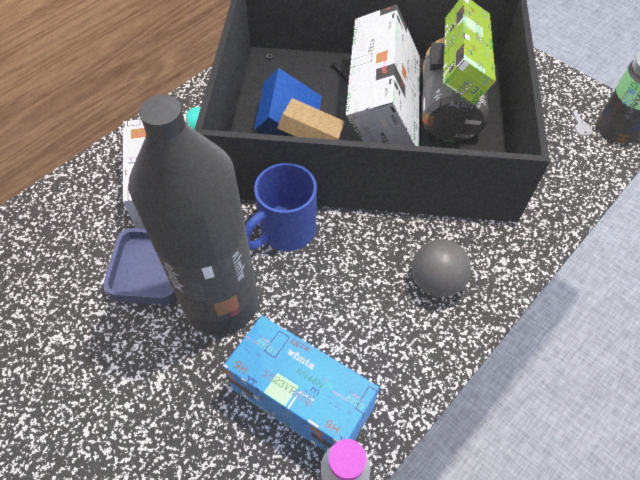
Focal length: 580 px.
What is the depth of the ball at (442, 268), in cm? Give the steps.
True size ~ 6.3 cm
Endpoints: (412, 268), (470, 268)
Apparent size = 470 - 412 = 58 px
Distance = focal length * true size / apparent size = 580 * 6.3 / 58 = 63.0 cm
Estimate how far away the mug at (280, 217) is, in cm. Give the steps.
True size ~ 10.3 cm
Endpoints: (280, 164), (280, 249)
Apparent size = 249 - 164 = 85 px
Distance = focal length * true size / apparent size = 580 * 10.3 / 85 = 70.3 cm
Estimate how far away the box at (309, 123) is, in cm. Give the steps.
True size ~ 7.1 cm
Endpoints: (284, 113), (338, 136)
Apparent size = sqrt((338 - 284)**2 + (136 - 113)**2) = 59 px
Distance = focal length * true size / apparent size = 580 * 7.1 / 59 = 69.8 cm
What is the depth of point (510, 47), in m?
0.82
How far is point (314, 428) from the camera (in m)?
0.54
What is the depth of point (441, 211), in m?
0.74
